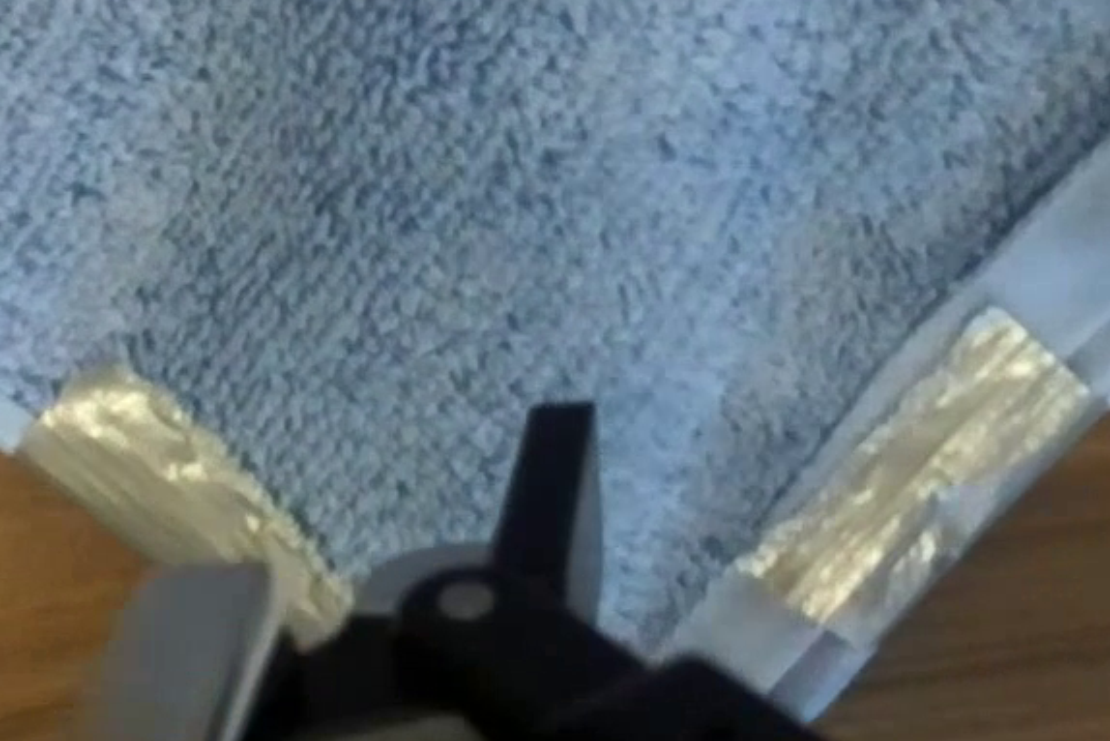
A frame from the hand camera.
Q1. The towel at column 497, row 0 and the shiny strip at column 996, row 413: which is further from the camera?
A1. shiny strip

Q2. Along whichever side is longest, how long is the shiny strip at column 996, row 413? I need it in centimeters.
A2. 5.1

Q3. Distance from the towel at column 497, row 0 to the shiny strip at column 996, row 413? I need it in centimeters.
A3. 8.6

